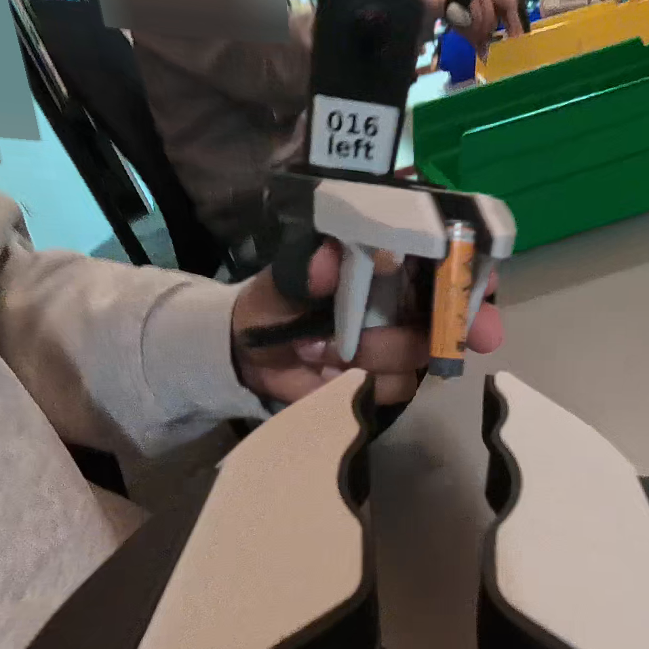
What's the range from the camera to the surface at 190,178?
1.219 metres.

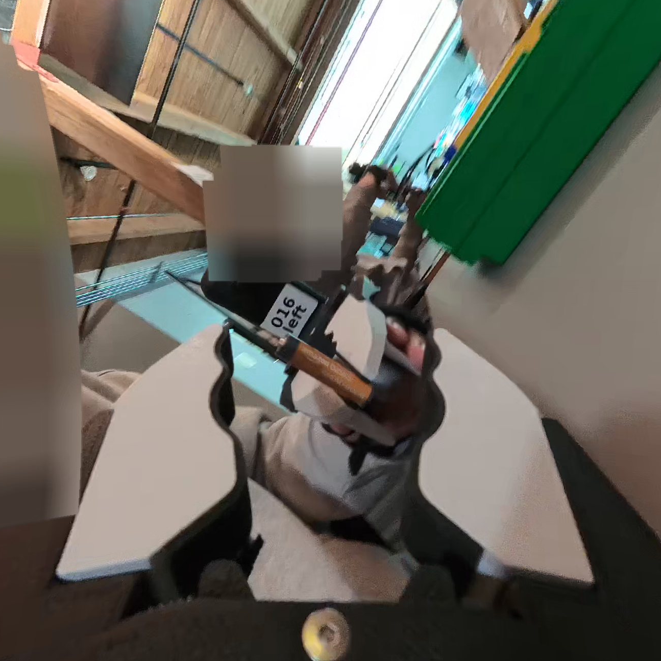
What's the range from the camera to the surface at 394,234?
2.642 metres.

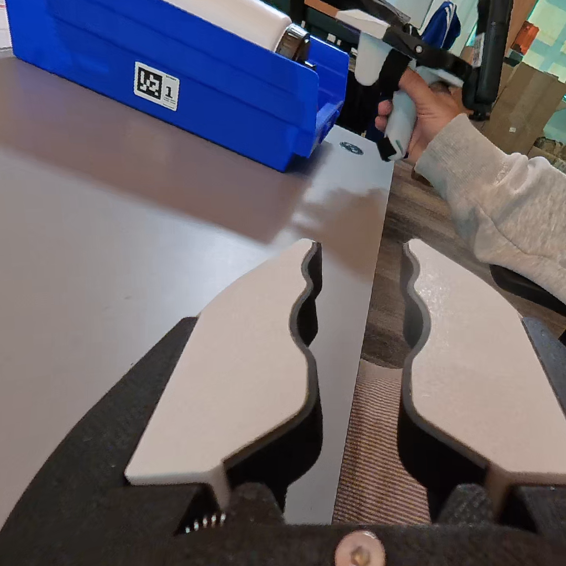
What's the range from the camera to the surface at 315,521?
0.173 metres.

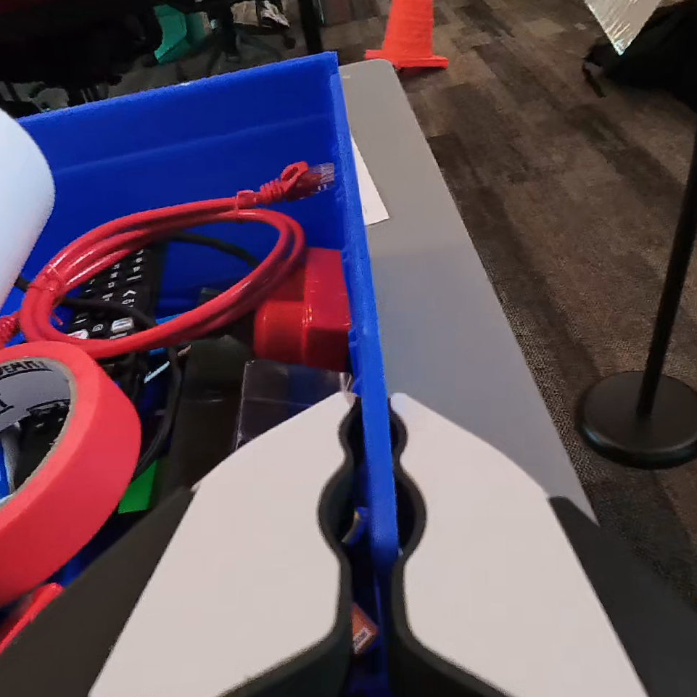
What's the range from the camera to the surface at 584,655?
0.065 metres.

